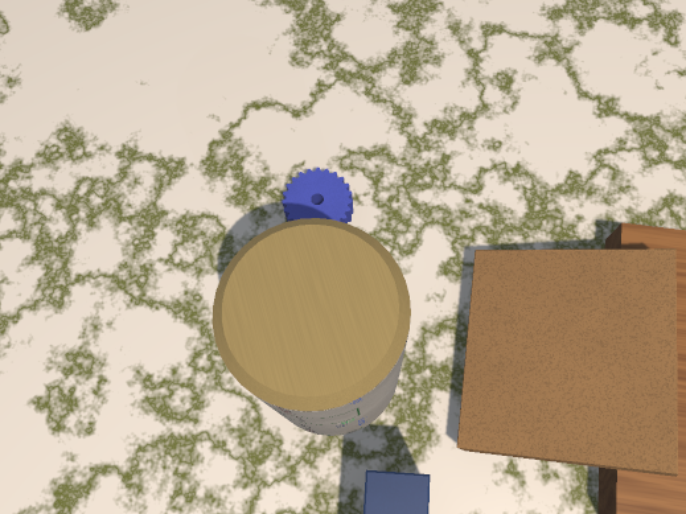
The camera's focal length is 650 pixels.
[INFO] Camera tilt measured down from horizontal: 71°
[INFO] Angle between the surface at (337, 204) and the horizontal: 0°
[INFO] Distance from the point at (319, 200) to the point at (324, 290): 14 cm
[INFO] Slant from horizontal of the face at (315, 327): 0°
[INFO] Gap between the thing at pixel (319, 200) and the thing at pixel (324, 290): 4 cm
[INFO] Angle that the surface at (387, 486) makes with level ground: 0°
